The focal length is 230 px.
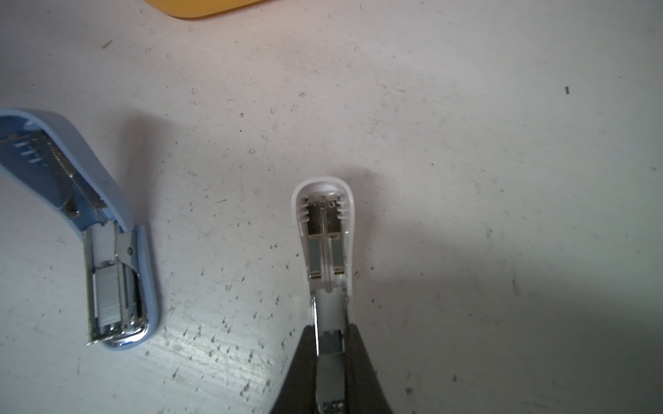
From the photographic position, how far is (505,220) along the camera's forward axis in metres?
0.140

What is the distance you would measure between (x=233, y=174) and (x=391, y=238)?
0.331 feet

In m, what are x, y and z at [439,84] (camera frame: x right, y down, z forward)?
(0.074, -0.076, 0.158)

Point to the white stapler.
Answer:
(325,243)

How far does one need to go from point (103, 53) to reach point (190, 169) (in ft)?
0.334

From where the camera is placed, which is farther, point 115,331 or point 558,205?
point 558,205

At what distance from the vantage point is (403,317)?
0.128 m

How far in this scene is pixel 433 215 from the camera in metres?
0.139

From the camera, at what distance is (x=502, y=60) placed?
16.3cm

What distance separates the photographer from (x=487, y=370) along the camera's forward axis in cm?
12.3

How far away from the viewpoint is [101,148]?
0.142m

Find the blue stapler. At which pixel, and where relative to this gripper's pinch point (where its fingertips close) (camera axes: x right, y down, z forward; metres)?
(115, 251), offset (-0.105, -0.028, 0.020)

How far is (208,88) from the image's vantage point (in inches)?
5.98

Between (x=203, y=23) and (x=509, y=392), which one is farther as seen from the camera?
(x=203, y=23)

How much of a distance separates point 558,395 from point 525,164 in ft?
0.396

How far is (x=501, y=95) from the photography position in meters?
0.157

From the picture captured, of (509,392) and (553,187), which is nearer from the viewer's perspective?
(509,392)

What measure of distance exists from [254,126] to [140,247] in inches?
3.52

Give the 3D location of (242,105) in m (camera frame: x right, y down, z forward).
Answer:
(-0.057, -0.059, 0.150)
